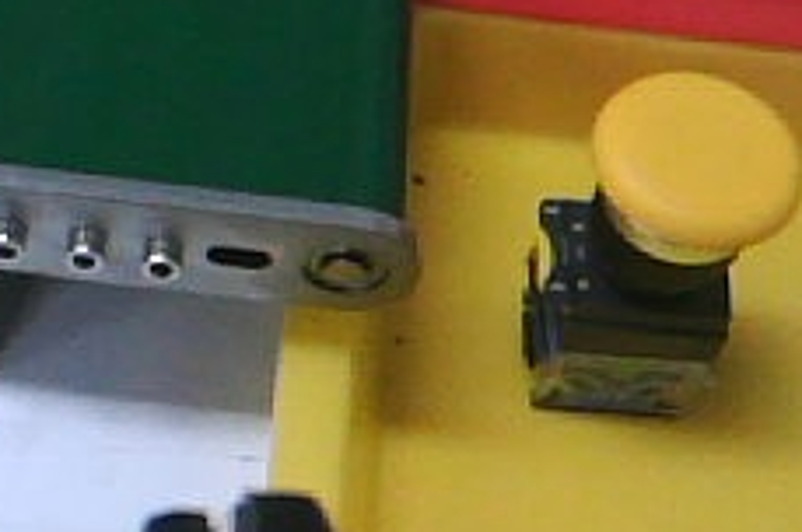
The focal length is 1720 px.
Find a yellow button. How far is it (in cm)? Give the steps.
Location: (698, 166)
Endpoints: (597, 168), (800, 168)
Apparent span = 800 - 597 = 203 px
Actual span ≈ 3.6 cm
Distance from the camera = focal length × actual span / apparent span = 1720 × 3.6 / 203 = 30.5 cm
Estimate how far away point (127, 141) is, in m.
0.31
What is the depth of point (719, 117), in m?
0.31
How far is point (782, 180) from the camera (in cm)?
30.7
